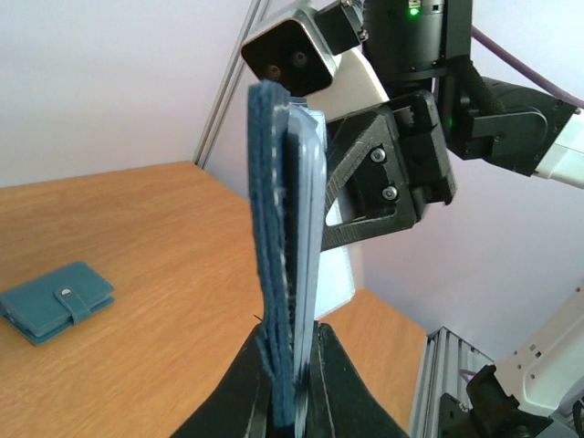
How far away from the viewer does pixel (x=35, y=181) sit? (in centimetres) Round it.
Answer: Around 60 centimetres.
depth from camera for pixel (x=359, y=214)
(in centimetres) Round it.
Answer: I'd say 19 centimetres.
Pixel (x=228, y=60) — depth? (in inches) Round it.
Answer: 33 inches.
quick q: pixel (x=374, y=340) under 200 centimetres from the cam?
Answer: yes
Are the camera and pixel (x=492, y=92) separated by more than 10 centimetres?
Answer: yes
